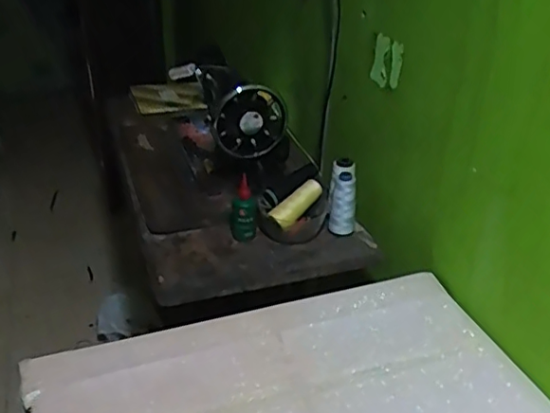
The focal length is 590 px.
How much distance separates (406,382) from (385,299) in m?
0.148

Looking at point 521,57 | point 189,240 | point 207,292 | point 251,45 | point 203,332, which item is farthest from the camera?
point 251,45

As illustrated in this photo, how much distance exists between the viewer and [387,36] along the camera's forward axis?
3.314ft

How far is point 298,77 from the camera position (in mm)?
1388

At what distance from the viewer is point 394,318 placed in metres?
0.845

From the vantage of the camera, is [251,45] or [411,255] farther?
[251,45]

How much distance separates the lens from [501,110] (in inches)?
30.25

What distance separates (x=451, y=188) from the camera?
0.893 m

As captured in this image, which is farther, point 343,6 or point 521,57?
point 343,6

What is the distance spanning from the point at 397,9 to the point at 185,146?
0.578 metres

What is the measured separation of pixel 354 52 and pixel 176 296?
1.882 ft

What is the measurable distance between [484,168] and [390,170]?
242 mm

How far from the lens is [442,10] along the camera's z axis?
86.5 centimetres

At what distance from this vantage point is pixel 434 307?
0.863 meters

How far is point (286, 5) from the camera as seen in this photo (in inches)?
53.61

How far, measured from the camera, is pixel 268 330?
82.0 cm

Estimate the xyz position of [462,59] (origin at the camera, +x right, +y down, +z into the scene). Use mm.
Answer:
(267, -210, 836)

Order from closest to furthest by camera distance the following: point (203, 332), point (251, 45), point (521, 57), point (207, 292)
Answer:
point (521, 57) → point (203, 332) → point (207, 292) → point (251, 45)

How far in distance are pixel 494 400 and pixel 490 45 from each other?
454 mm

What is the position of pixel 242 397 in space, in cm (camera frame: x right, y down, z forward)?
(-4.1, 23.7, 72.7)

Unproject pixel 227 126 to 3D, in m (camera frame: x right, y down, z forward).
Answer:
(-0.088, -0.147, 1.075)

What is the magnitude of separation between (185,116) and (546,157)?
38.17 inches

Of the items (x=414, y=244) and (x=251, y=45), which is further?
(x=251, y=45)
